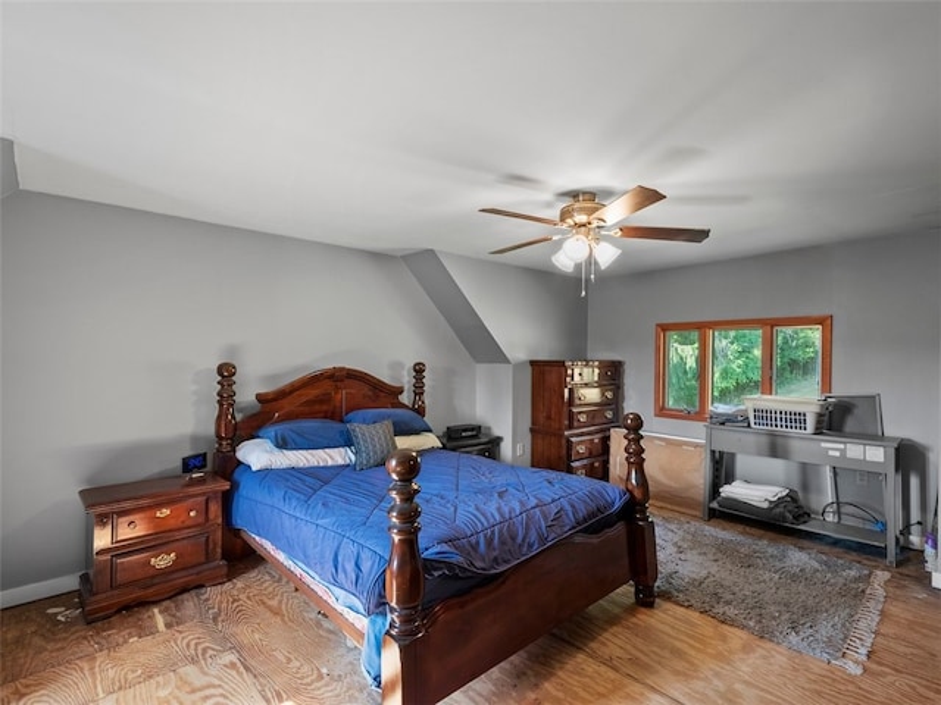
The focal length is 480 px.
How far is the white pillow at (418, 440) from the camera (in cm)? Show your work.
Edges: (396, 445), (439, 439)
True span ≈ 35.4 cm
Span in pixels = √((439 − 396)² + (445 − 439)²) = 43 px
Distance from the camera = focal length × true span ÷ span in pixels = 480 × 35.4 ÷ 43 = 395.2 cm
